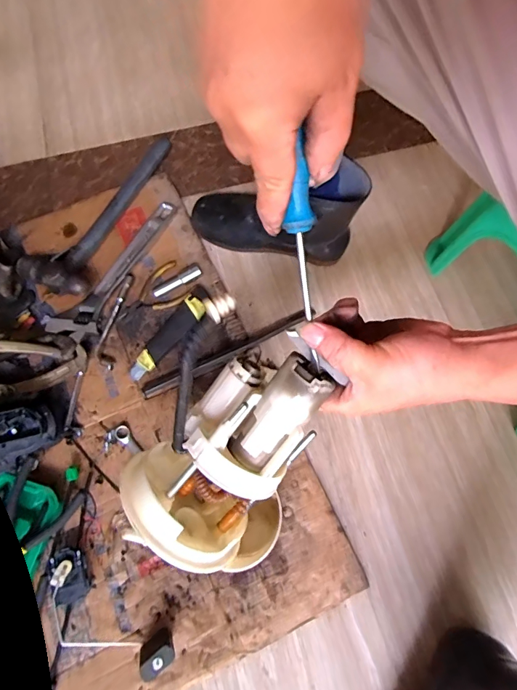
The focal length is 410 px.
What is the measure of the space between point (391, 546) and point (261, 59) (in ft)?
1.74

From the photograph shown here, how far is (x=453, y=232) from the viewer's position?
605 mm

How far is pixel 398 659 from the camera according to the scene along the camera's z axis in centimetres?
47.9

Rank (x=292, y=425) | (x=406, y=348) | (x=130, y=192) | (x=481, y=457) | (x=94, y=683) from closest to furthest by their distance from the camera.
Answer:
(x=406, y=348)
(x=292, y=425)
(x=94, y=683)
(x=481, y=457)
(x=130, y=192)

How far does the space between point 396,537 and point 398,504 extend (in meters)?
0.04

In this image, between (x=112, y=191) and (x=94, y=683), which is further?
(x=112, y=191)

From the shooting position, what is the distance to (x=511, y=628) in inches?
18.70

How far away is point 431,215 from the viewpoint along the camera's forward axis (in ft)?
2.21

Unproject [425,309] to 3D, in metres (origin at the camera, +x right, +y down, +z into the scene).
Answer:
(0.257, -0.055, 0.635)

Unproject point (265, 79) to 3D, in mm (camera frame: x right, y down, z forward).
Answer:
(3, -114, 178)

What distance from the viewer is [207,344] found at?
1.992ft

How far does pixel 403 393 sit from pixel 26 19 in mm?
1095

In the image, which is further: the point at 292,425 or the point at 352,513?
the point at 352,513

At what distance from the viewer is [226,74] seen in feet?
0.60

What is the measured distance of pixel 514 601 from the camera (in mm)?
496

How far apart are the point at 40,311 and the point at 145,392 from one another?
219 millimetres

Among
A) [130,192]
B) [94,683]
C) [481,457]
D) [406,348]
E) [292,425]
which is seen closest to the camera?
[406,348]

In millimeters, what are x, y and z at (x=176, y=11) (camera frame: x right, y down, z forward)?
(-173, -701, 866)

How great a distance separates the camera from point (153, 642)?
0.48m

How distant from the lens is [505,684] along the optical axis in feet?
1.24

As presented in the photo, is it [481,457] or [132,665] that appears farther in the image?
[481,457]

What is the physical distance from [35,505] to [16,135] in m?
0.66

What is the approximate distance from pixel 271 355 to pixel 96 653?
42.6cm
